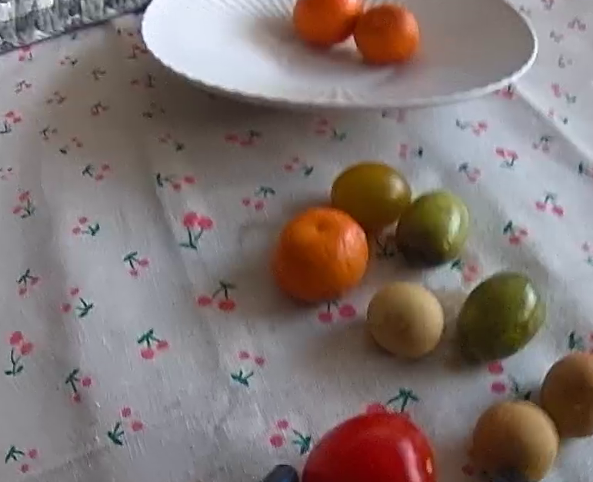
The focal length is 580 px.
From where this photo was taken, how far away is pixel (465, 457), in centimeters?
The photo places pixel (465, 457) at a depth of 16.7 cm.
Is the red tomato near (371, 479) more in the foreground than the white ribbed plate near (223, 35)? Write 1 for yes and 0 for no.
1
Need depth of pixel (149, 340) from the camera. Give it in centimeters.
The estimated depth of pixel (149, 340) from the camera is 20.0 cm.
